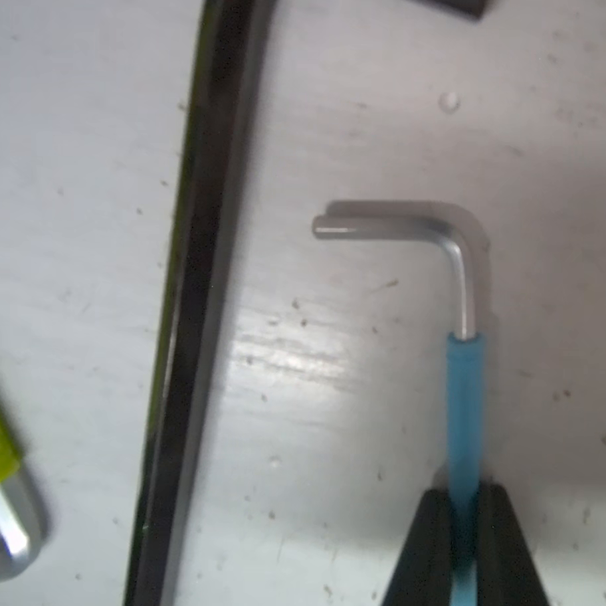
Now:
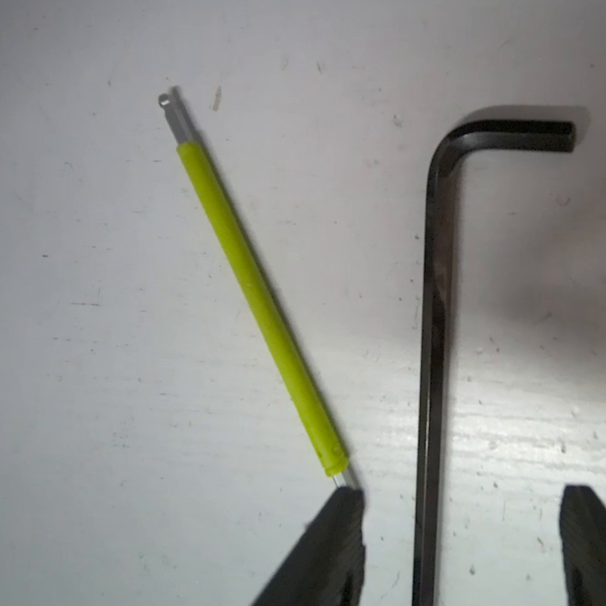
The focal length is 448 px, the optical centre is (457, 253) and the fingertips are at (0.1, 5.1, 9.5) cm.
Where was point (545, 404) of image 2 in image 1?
[363, 412]
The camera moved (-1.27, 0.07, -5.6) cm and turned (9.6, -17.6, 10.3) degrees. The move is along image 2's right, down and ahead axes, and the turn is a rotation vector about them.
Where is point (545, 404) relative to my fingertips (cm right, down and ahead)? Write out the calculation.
In image 1: (363, 412)
Lens distortion: small
Corrected for the turn = (363, 412) rotated by (-9.6, 17.6, -10.3) degrees = (539, 504)
Disparity in y = 504 - 404 = 100 px
Pixels from centre = 504 - 253 = 251 px
Depth = (focal length * move down - pixels from centre * move ahead) / disparity = (448 * 0.07 - 251 * (-5.6)) / 100 = (31.36 - (-1405.6)) / 100 = 1436.96 / 100 = 14.4 cm
Right of the camera ~ 2.8 cm
Down from the camera ~ 4.5 cm
Offset = (right, down, depth) - fingertips = (2.8, 4.5, 14.4) - (0.1, 5.1, 9.5) = (2.7, -0.6, 4.9) cm
Would closing now pinch that exact spot? no
